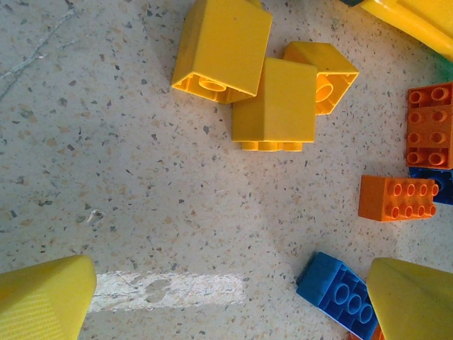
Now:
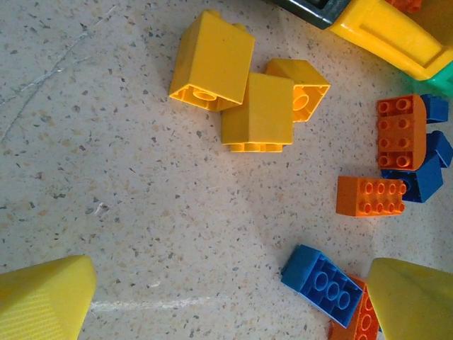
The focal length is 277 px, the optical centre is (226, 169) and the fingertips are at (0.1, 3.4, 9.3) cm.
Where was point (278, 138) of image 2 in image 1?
[297, 135]
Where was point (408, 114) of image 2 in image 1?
[444, 105]
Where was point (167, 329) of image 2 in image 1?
out of view
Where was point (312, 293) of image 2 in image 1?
[331, 307]
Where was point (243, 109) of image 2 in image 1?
[257, 101]
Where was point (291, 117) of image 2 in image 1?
[313, 111]
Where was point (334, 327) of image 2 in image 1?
[353, 338]
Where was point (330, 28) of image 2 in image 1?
[361, 4]
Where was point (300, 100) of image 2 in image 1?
[323, 90]
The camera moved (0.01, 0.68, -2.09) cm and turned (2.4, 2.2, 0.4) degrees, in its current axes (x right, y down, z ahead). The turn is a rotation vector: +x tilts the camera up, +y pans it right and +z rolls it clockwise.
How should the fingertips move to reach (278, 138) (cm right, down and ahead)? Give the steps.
Same point in image 1: (297, 135)
Lens distortion: small
Without the rotation = (297, 135) rotated by (-2.4, -2.2, -0.4) degrees = (285, 147)
Disparity in y = 147 - 138 = 9 px, too small to triangulate
Estimated depth ≈ 15.8 cm
Right of the camera = (x - centre x) × depth / focal length = (278 - 226) × 15.8 / 277 = 3.0 cm
Down from the camera = (y - centre y) × depth / focal length = (138 - 169) × 15.8 / 277 = -1.8 cm
From the fingertips = (right, down, depth) - fingertips = (3.0, -1.8, 15.8) - (0.1, 3.4, 9.3) = (2.9, -5.2, 6.5) cm
Between the fingers? no
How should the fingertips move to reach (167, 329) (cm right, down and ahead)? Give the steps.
Same point in image 1: out of view, so can't triangulate
Estimated depth ≈ 16.3 cm
Right of the camera = (x - centre x) × depth / focal length = (167 - 226) × 16.3 / 277 = -3.5 cm
Down from the camera = (y - centre y) × depth / focal length = (329 - 169) × 16.3 / 277 = 9.4 cm
From the fingertips = (right, down, depth) - fingertips = (-3.5, 9.4, 16.3) - (0.1, 3.4, 9.3) = (-3.6, 6.0, 7.0) cm
Between the fingers? no
